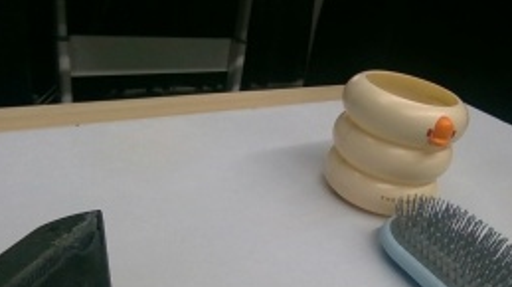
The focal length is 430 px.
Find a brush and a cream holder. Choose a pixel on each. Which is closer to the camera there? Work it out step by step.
Brush: pixel (467, 266), depth ≈ 28.2 cm
Cream holder: pixel (402, 123), depth ≈ 31.6 cm
Comparison: 28.2 < 31.6
Closer: brush
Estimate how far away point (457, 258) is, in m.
0.286
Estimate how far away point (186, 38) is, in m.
1.836
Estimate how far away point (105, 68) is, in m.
1.679
